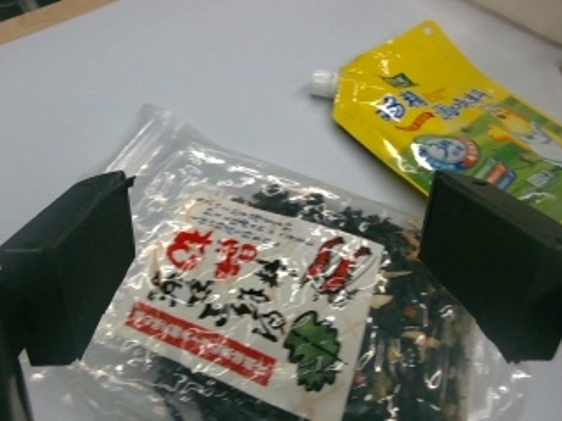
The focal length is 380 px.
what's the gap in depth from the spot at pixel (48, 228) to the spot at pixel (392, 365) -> With the spot at pixel (48, 228) set to zero depth, the spot at pixel (392, 365) sits at 0.114 meters.
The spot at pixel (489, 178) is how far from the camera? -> The spot at pixel (489, 178) lies at roughly 0.251 meters from the camera.
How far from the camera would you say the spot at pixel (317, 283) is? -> From the viewpoint of this photo, the spot at pixel (317, 283) is 0.203 meters away.
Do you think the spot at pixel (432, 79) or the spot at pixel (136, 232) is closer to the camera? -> From the camera's viewpoint, the closer of the spot at pixel (432, 79) and the spot at pixel (136, 232) is the spot at pixel (136, 232).
